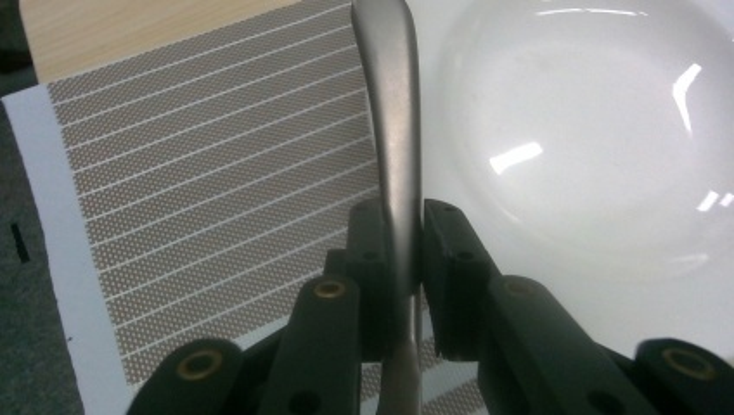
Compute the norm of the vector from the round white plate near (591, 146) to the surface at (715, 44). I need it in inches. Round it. About 3 in apart.
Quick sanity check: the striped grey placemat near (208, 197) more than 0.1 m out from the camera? Yes
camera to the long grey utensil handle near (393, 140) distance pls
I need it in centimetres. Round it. I'd say 9 cm.
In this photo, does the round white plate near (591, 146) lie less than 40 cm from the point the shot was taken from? Yes
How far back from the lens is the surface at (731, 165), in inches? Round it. Looks like 7 in.
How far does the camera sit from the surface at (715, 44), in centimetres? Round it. About 18 cm from the camera.
